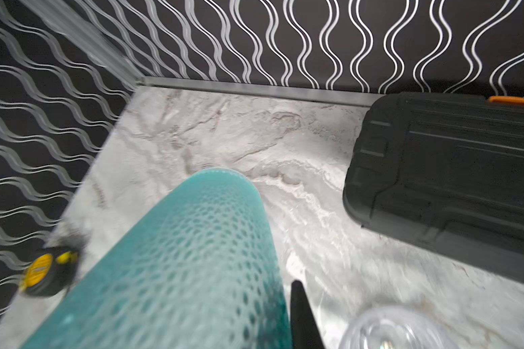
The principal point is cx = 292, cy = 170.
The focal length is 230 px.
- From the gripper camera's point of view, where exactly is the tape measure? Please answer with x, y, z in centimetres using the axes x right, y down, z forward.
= (-36.5, 15.6, 34.7)
